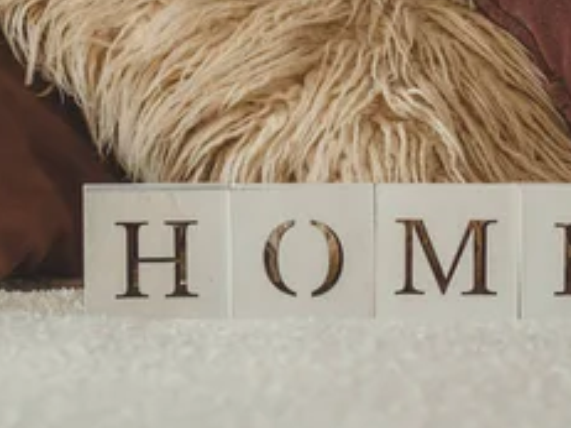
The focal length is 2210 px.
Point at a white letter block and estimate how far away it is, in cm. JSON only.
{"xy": [302, 251], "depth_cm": 90.3}
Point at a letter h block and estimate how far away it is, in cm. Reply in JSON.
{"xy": [161, 253], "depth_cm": 90.5}
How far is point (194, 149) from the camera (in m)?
1.049
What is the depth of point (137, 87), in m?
1.054
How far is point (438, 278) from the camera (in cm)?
90.5
